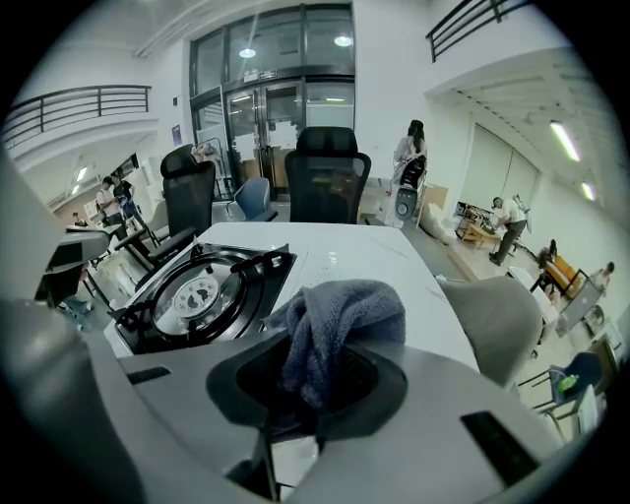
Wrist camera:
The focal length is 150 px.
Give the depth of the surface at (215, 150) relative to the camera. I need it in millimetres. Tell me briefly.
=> In this image, the depth of the surface at (215, 150) is roughly 2424 mm.
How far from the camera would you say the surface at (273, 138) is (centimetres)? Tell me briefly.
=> Looking through the camera, the surface at (273, 138) is about 241.6 cm away.
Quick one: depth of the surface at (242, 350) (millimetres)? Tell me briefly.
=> Seen from the camera, the surface at (242, 350) lies at a depth of 67 mm.
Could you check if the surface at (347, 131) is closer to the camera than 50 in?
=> yes
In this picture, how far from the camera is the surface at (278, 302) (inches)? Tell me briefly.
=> The camera sees the surface at (278, 302) at a depth of 6.1 in.
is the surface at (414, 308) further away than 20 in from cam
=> no
